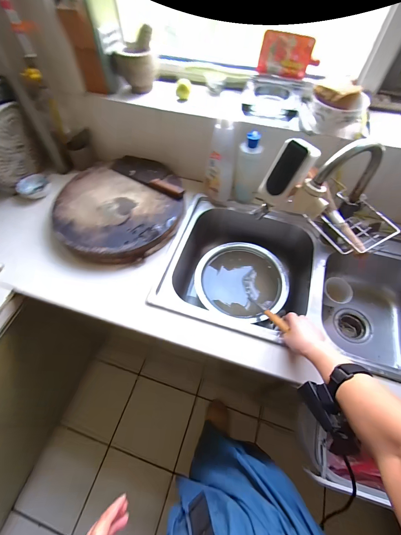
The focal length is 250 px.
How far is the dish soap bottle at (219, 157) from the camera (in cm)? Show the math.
Opposite edges: (224, 119), (217, 204)
True size ≈ 24.9 cm
Size in the image = sqrt((224 - 217)^2 + (204 - 119)^2) = 85 px
Depth = focal length * true size / size in the image = 250 * 24.9 / 85 = 73.2 cm
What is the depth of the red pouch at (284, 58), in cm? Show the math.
Opposite edges: (260, 52), (319, 61)
True size ≈ 15.9 cm
Size in the image = sqrt((319 - 260)^2 + (61 - 52)^2) = 60 px
Depth = focal length * true size / size in the image = 250 * 15.9 / 60 = 66.2 cm
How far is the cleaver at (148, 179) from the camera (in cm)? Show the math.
Opposite edges: (114, 160), (184, 193)
True size ≈ 25.0 cm
Size in the image = sqrt((184 - 114)^2 + (193 - 160)^2) = 77 px
Depth = focal length * true size / size in the image = 250 * 25.0 / 77 = 81.2 cm
